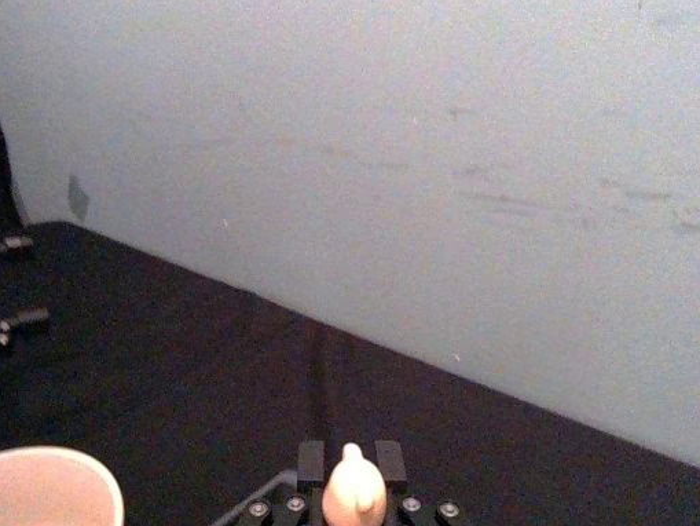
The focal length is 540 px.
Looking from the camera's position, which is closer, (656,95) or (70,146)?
(656,95)

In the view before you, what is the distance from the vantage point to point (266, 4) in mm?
460

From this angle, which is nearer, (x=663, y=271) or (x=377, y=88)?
(x=663, y=271)

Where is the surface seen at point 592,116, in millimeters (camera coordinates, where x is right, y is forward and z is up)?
(149, 345, 90)

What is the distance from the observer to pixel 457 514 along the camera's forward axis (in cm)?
13.0

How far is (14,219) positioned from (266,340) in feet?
2.214

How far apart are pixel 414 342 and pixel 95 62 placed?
498mm

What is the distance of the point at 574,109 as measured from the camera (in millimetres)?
349

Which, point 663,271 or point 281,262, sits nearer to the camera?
point 663,271

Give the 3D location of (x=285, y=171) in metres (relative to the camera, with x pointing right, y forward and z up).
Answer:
(-0.062, 0.518, 0.087)

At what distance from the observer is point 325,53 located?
17.44 inches

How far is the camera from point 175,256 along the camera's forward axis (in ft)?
2.253

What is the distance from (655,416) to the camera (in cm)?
39.0

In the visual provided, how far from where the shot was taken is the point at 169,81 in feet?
1.871

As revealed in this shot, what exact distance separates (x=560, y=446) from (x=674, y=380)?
8.9cm

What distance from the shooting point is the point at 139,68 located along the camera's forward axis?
59.3 cm

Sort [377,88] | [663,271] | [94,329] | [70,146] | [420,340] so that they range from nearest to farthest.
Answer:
[663,271]
[377,88]
[420,340]
[94,329]
[70,146]

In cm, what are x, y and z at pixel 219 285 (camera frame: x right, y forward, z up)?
(-15.1, 61.7, -2.6)

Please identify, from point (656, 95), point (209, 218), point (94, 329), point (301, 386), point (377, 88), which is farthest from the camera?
point (209, 218)

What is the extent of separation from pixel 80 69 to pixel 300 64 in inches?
14.21

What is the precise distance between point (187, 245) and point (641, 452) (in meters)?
0.516

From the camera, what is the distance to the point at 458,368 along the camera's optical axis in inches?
18.85

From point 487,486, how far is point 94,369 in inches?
13.88
